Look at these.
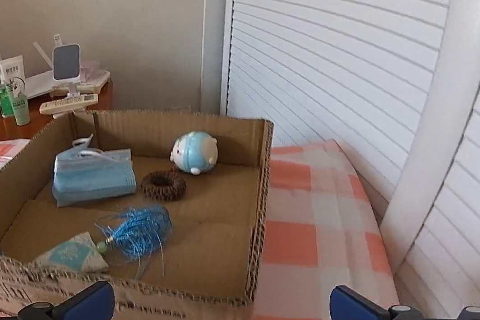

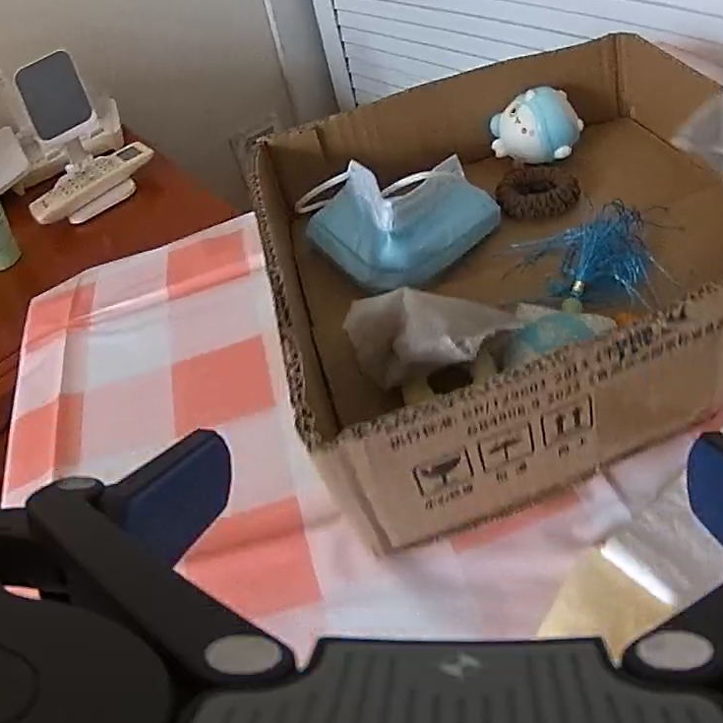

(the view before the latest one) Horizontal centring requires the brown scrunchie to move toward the right.
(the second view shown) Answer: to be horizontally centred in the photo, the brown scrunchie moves left.
